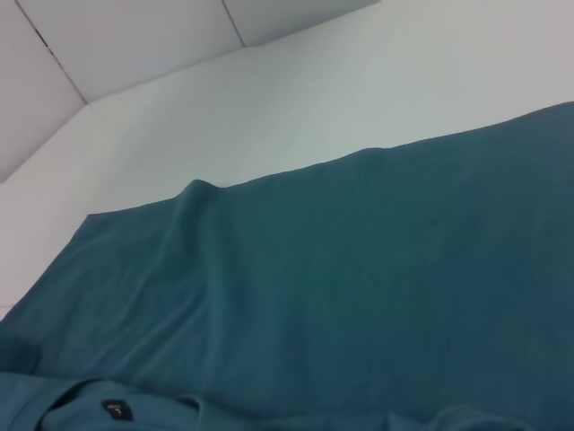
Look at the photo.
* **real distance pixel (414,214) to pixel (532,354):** 0.148 meters
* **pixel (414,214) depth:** 0.397 meters
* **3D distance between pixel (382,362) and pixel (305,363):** 0.048 meters
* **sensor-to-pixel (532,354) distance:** 0.270 meters
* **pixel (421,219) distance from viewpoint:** 0.389 meters
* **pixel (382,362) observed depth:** 0.304 meters
